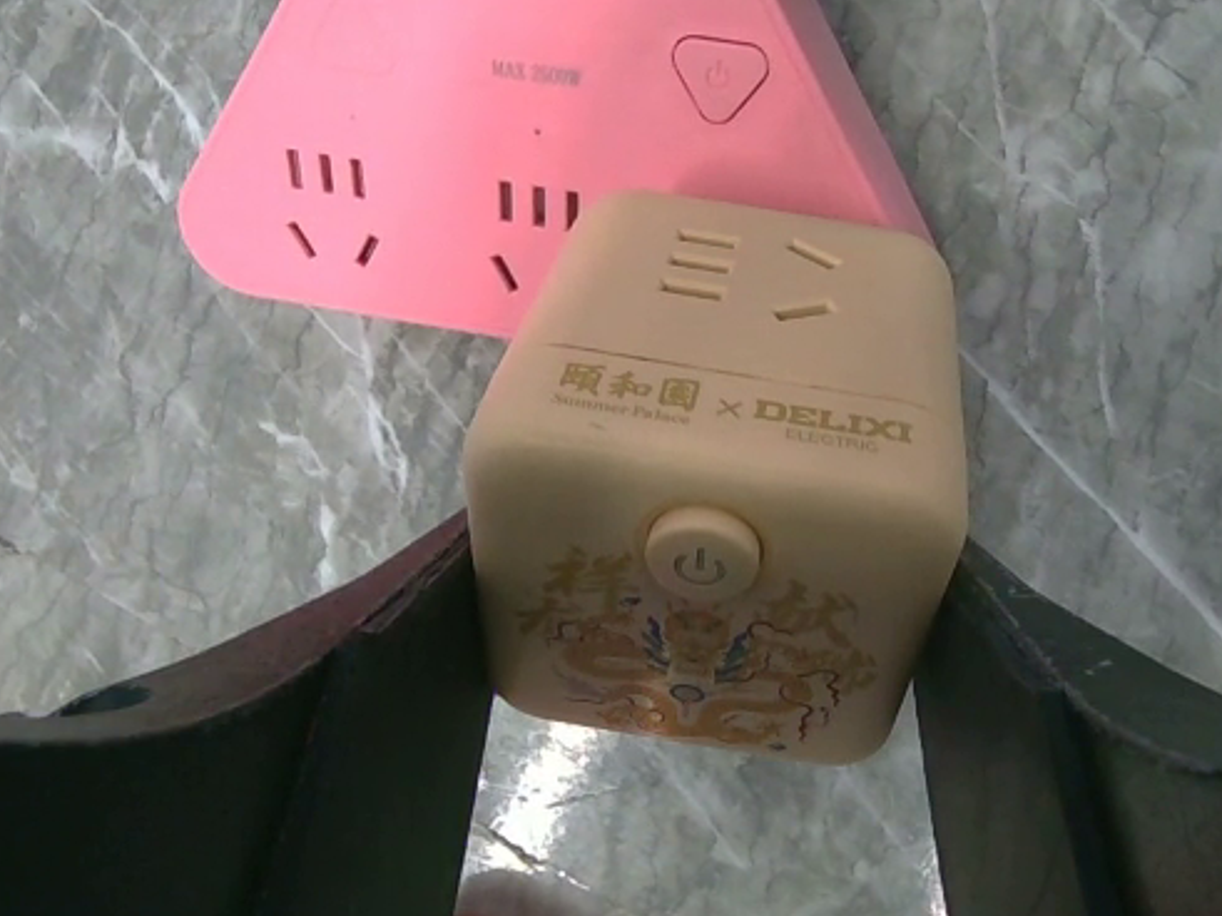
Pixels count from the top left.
**Question:** Measure the width of the beige cube adapter at <715, 456> from the image. Answer in cm. Roughly is fine.
**Answer:** Approx. 6 cm

**Question:** Quick one: the beige cube adapter at <715, 456> or the pink triangular socket block at <543, 11>, which is farther out from the camera?
**Answer:** The pink triangular socket block

